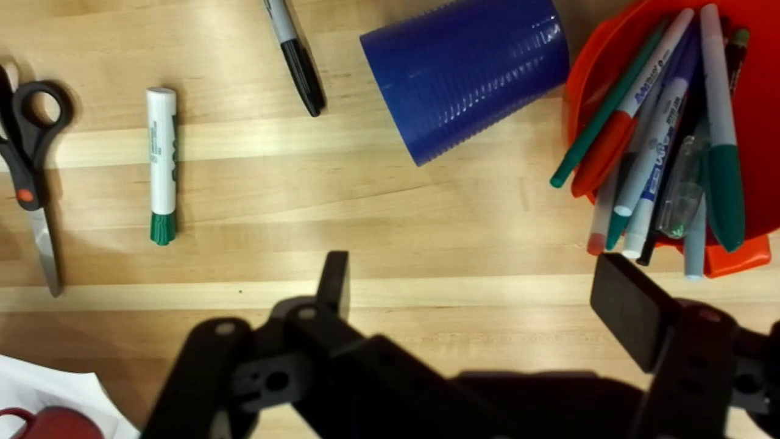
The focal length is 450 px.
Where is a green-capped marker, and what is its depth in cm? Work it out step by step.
Pixel: (161, 161)
Opposite edges: (161, 87), (165, 245)
Span in the image = sqrt((165 - 161)^2 + (245 - 87)^2) = 158 px
Actual span: about 11.8 cm
Distance = focal length * actual span / span in the image = 450 * 11.8 / 158 = 33.6 cm
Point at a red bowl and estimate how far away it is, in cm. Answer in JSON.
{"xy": [755, 152], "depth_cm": 25.6}
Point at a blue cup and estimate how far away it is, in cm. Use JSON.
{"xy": [468, 74], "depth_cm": 22.7}
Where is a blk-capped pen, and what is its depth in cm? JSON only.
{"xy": [295, 60], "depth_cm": 28.8}
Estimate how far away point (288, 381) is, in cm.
11.4
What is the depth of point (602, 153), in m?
0.22
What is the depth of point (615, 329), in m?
0.14
